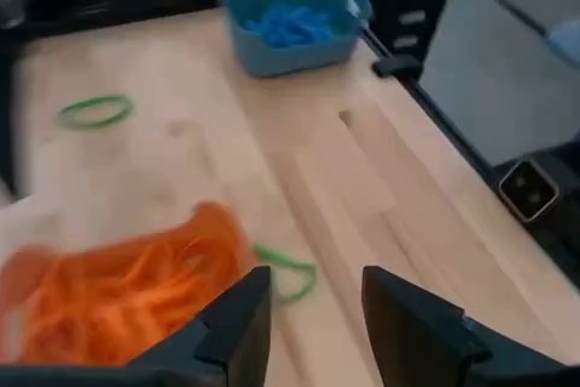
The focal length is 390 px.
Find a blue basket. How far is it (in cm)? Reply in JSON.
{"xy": [265, 61], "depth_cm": 42.3}
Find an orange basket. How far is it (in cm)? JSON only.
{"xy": [92, 303], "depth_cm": 25.8}
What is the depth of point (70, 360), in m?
0.241
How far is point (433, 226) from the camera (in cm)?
34.0
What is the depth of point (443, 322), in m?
0.072
